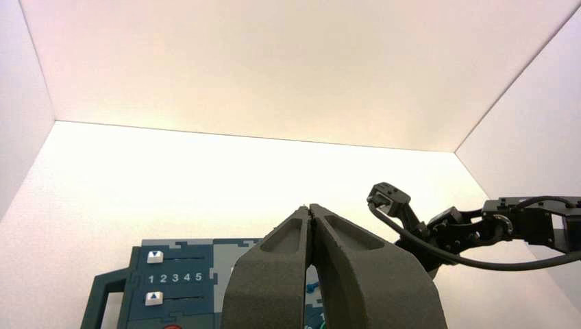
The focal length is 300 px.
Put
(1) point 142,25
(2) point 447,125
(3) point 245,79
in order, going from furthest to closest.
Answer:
(2) point 447,125 > (3) point 245,79 > (1) point 142,25

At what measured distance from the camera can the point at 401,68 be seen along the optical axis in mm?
710

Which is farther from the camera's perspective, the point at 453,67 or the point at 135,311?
the point at 453,67

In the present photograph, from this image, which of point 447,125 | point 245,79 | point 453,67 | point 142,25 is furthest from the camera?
point 447,125

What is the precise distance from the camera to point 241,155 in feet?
2.372

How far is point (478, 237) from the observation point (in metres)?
0.345

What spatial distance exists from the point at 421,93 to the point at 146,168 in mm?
691

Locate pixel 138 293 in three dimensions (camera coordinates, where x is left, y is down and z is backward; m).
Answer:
(0.192, 0.161, -0.373)

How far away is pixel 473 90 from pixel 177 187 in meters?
0.790

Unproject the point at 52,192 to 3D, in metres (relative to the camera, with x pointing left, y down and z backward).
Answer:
(0.430, 0.048, -0.532)

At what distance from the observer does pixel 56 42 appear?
546 millimetres

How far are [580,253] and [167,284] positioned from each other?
0.456 meters

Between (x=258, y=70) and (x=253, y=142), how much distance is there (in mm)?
189

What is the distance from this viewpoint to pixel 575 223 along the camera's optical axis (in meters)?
0.287

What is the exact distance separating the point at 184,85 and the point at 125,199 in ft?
0.877

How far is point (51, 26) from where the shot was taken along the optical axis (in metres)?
0.526

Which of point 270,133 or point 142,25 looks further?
point 270,133

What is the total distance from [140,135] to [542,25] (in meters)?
0.975

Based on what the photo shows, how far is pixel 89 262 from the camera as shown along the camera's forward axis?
0.467 meters

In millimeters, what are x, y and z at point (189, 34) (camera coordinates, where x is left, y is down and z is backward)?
(195, -256, -575)

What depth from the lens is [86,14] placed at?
1.711 feet

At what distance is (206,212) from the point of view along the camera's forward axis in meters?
0.586
